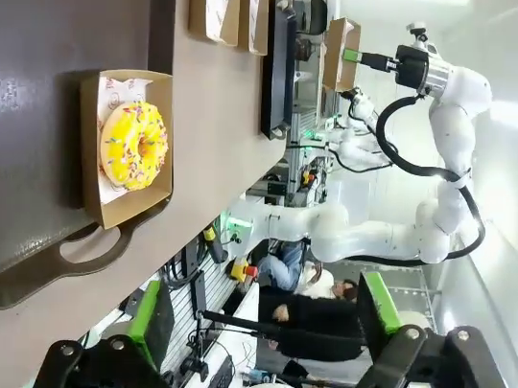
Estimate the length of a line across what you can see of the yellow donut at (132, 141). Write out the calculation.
Physical span ~ 9.0 cm
Opposite edges: (133, 102), (133, 190)
Span in the image = 190 - 102 = 88 px
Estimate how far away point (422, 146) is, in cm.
426.9
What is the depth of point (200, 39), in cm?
51.8
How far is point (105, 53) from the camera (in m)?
0.32
